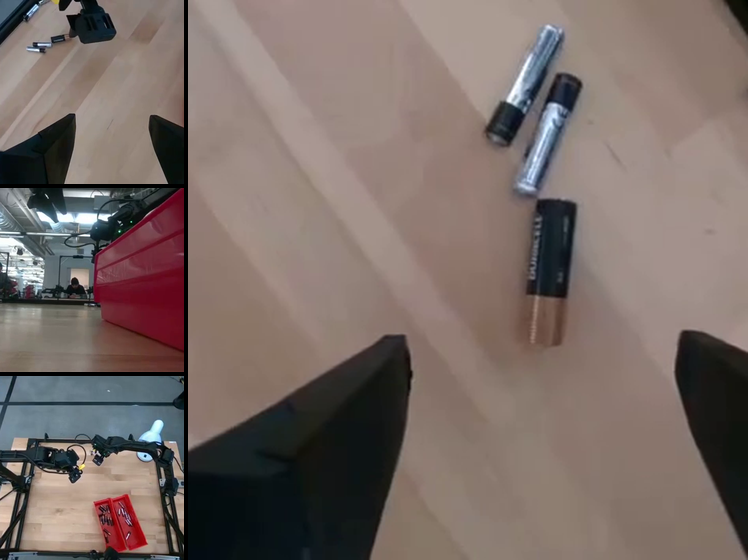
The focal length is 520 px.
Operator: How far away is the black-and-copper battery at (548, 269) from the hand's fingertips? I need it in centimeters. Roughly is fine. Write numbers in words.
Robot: Six centimetres.
